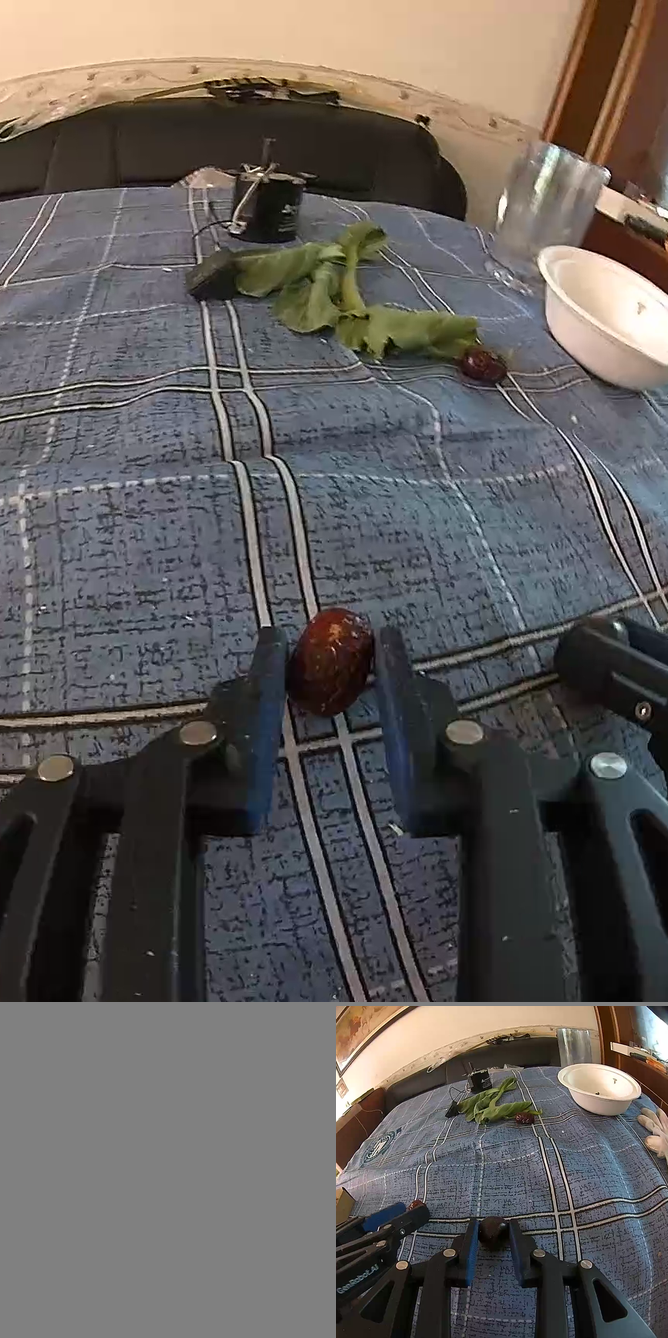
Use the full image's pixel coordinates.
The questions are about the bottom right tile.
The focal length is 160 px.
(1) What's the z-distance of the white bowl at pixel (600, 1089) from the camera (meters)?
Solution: 0.231 meters.
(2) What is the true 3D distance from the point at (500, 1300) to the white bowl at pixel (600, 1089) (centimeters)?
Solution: 35.2 centimeters.
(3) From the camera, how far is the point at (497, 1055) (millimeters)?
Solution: 930 millimeters.
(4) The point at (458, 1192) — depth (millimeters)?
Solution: 161 millimeters.
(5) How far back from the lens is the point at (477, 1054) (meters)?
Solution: 0.941 meters.
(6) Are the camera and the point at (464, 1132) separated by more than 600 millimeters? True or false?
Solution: False.
